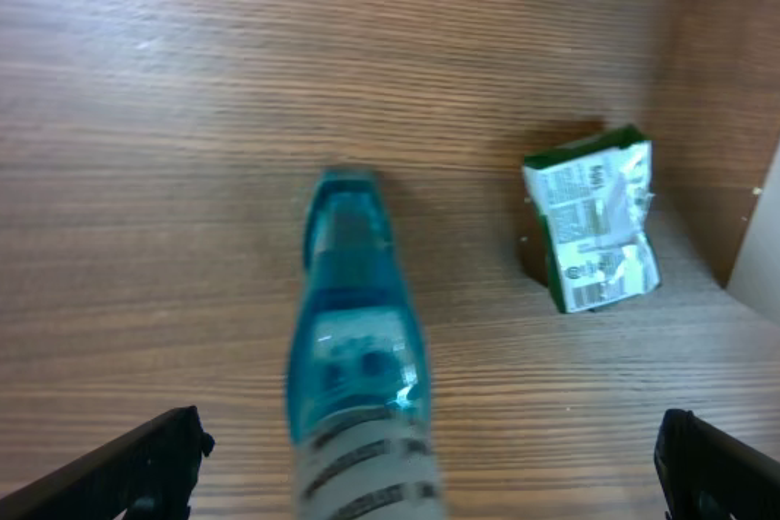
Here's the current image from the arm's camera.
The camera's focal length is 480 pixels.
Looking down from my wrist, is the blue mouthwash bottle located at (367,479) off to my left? Yes
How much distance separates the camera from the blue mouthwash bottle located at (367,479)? 0.089 metres
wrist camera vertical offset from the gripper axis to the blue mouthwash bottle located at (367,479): Down: 0.003 metres
